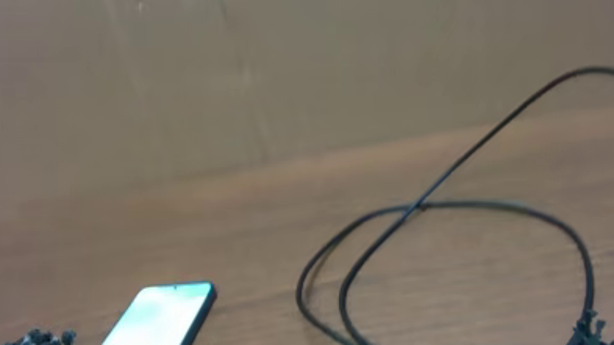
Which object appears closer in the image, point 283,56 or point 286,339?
point 286,339

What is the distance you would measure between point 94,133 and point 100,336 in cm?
33.9

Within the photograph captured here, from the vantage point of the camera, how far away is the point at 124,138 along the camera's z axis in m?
0.679

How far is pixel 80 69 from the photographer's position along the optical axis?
0.643 meters

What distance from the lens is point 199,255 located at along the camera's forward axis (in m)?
0.498

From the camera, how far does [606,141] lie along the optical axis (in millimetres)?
494

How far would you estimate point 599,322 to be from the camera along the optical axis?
29.9 cm

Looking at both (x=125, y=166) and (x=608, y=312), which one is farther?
(x=125, y=166)

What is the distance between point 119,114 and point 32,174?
0.176 m

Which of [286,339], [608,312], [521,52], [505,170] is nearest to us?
[608,312]

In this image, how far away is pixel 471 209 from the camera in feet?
1.472

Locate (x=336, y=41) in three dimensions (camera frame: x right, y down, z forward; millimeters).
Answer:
(35, -151, 585)

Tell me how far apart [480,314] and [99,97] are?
0.534 m

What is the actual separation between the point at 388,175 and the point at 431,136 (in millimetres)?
100

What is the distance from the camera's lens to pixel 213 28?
1.961 ft

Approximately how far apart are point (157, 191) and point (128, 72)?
15.5cm

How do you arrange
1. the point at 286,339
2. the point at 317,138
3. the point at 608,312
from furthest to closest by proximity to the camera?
the point at 317,138, the point at 286,339, the point at 608,312

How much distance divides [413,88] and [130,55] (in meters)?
0.345

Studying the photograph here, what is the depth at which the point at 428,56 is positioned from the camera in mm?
578

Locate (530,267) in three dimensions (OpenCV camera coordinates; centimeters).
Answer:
(16.4, 7.0, 36.4)

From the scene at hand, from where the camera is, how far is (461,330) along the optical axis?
0.330 meters

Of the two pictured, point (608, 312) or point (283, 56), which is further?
point (283, 56)

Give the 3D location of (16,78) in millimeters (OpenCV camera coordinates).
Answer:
(-374, -121, 661)
